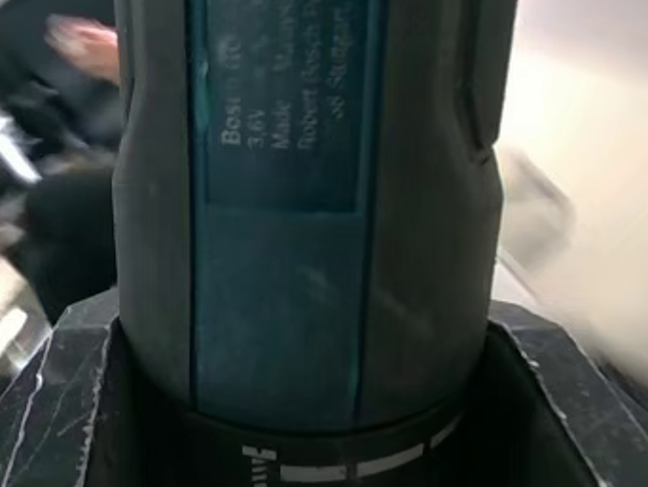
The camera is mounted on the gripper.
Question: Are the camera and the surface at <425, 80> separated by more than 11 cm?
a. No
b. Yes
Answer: a

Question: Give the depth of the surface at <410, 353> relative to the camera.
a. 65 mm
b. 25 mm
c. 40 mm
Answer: a

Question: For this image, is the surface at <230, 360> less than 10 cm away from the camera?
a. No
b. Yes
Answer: b

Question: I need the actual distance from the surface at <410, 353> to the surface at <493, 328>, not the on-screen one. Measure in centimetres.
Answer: 1.6 cm.

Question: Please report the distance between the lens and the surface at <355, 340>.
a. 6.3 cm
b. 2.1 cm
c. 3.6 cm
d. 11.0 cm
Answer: a

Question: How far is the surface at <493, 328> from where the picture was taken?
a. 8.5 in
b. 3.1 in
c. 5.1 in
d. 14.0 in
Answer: b

